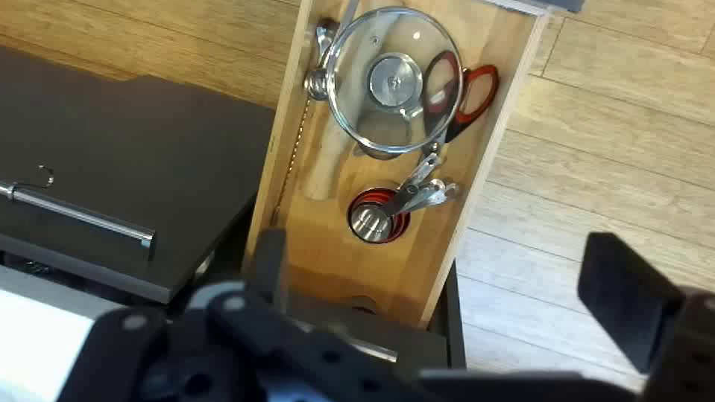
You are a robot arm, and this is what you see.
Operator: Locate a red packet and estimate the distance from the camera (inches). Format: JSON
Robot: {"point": null, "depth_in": null}
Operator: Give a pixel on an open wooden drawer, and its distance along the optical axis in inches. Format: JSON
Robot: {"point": [328, 255], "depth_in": 32.5}
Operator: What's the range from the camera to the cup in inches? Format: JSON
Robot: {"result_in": 29.7}
